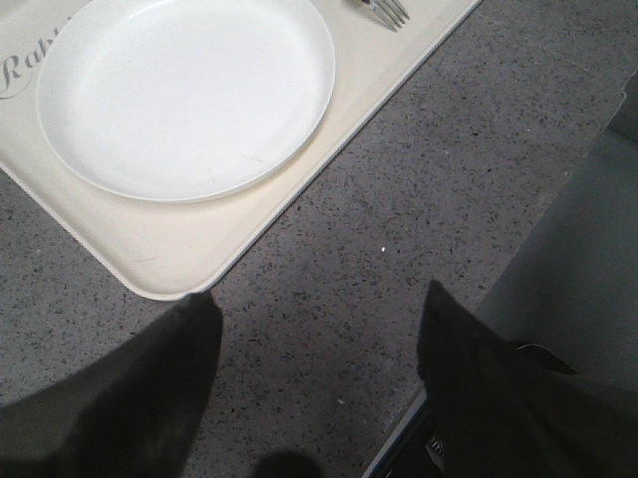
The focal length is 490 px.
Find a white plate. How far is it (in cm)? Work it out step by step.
Location: (173, 100)
Edge pixels: (37, 101), (328, 101)
Apparent size = 328 - 37 = 291 px
Actual size: about 17.6 cm
Depth = focal length * actual size / apparent size = 490 * 17.6 / 291 = 29.6 cm
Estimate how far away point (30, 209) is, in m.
0.290
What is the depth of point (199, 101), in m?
0.315
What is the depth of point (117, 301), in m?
0.266
